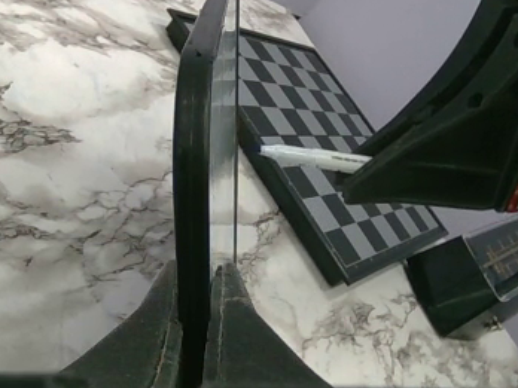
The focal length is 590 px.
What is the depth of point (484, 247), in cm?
59.6
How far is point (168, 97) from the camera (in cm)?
51.3
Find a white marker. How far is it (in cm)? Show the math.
Pixel: (322, 159)
Endpoints: (260, 151), (362, 165)
Size in the image = sqrt((362 - 260)**2 + (165 - 151)**2) = 103 px
Actual size ~ 5.6 cm
Depth = focal length * actual size / size in the image = 590 * 5.6 / 103 = 32.1 cm
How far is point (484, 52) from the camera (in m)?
0.286
